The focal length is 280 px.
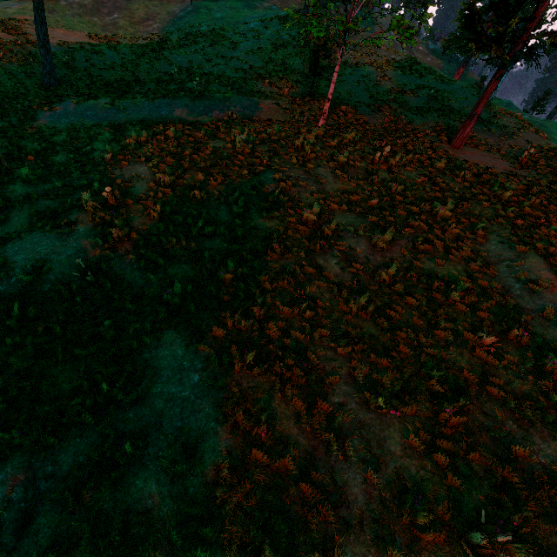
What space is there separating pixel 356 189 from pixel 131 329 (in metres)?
8.47

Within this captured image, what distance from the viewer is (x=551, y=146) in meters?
16.8

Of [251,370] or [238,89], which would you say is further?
[238,89]

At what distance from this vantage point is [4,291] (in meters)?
7.05

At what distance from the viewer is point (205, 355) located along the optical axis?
5.69m

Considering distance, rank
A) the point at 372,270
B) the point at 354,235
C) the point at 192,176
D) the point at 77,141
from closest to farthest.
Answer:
the point at 372,270 < the point at 354,235 < the point at 192,176 < the point at 77,141

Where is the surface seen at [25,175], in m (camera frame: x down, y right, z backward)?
(-3.83, -9.40, -10.35)

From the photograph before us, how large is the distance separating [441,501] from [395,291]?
421 centimetres

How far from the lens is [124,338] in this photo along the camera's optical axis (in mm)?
6125

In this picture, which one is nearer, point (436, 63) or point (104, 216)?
point (104, 216)

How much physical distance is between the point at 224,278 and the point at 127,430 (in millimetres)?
3728

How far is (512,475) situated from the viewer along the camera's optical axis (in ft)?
15.4

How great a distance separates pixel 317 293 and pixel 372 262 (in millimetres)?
2001

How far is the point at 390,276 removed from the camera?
7.32m

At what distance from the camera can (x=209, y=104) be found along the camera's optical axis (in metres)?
15.9

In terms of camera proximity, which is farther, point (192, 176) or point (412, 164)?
point (412, 164)

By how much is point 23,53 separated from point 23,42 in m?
2.29

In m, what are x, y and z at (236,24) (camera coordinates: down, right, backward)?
(-27.46, -4.57, -30.14)

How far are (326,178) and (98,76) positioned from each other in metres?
21.1

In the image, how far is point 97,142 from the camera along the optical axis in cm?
1331

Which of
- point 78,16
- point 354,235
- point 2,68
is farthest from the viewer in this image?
point 78,16

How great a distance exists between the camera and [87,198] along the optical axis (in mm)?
8641

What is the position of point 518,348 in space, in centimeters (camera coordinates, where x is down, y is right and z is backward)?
(155, 531, -617)
